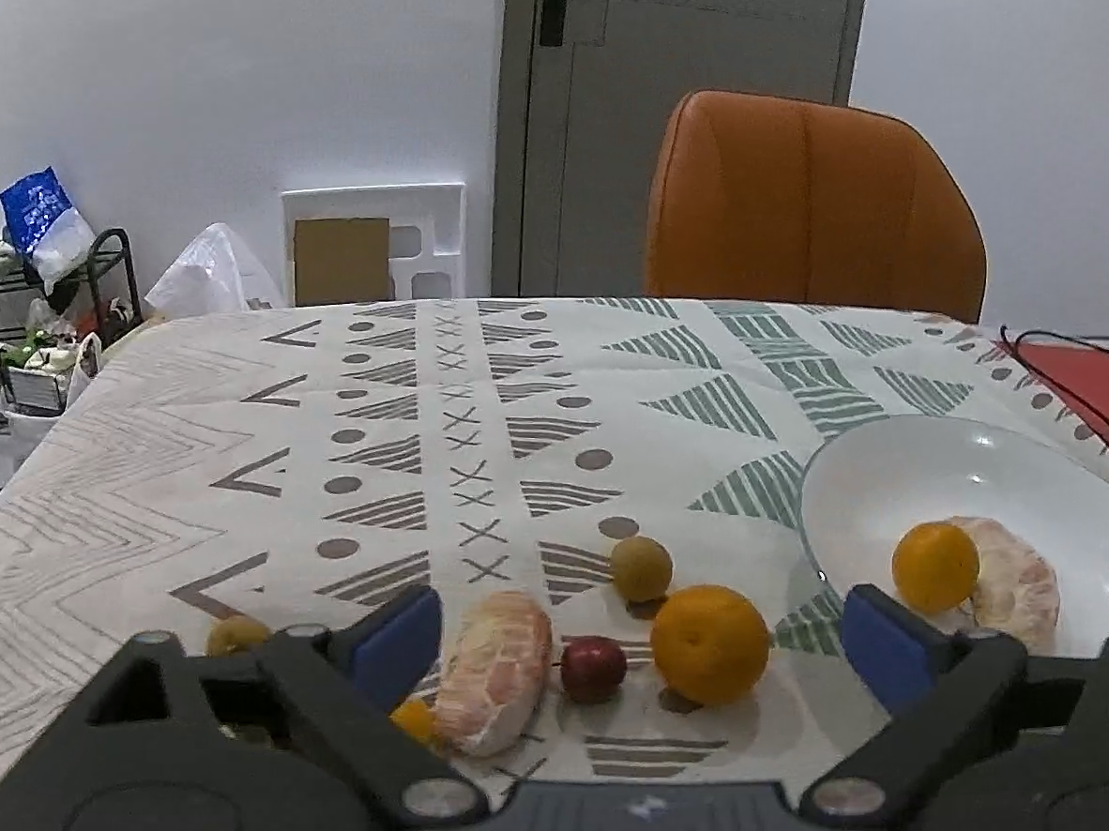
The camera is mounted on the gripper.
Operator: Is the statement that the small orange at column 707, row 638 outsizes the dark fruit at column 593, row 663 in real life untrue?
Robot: no
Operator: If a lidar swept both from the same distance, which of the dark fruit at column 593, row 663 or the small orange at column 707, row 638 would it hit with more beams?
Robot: the small orange
